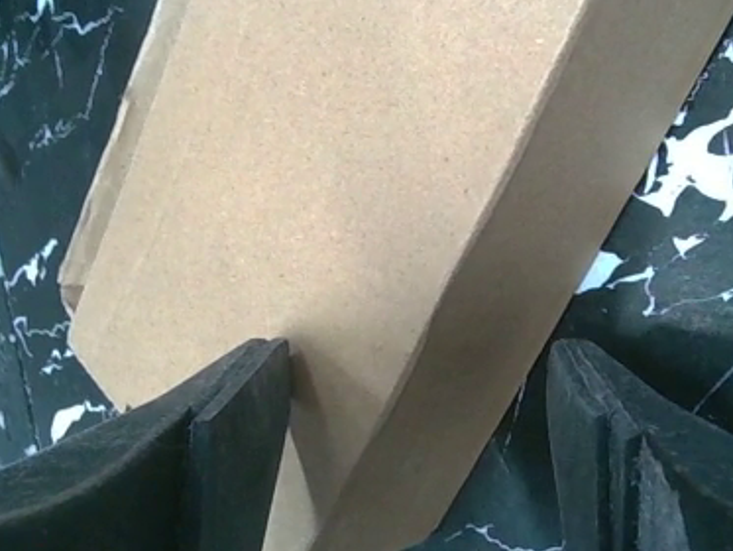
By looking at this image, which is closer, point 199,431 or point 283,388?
point 199,431

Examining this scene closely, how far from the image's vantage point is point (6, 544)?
6.0cm

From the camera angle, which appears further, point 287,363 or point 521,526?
point 521,526

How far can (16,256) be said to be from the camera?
13.24 inches

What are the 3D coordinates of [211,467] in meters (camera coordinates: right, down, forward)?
(-0.020, 0.025, 0.103)

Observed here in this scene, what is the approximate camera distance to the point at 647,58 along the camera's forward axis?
0.134 metres

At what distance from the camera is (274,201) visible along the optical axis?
159 mm

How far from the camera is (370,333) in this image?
0.467ft

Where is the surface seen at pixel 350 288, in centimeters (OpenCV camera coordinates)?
(-0.3, 0.2, 14.5)

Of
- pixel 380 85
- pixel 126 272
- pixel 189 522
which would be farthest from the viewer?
pixel 126 272

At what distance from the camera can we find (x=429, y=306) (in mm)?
134

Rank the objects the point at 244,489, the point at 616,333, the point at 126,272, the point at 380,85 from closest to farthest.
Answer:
the point at 244,489 → the point at 380,85 → the point at 616,333 → the point at 126,272

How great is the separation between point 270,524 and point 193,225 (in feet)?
0.216

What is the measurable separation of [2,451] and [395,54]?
11.26 inches

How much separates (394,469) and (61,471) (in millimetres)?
81

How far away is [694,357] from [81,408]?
231 mm

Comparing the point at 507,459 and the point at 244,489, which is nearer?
the point at 244,489

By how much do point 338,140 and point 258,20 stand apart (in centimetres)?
3.5

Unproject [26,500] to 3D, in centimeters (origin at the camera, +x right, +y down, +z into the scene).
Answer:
(-3.1, 2.1, 7.5)

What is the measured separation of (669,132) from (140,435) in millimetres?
117

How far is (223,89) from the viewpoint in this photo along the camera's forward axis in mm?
169

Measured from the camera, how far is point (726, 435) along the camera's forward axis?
89 mm

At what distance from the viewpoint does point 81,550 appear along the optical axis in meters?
0.071
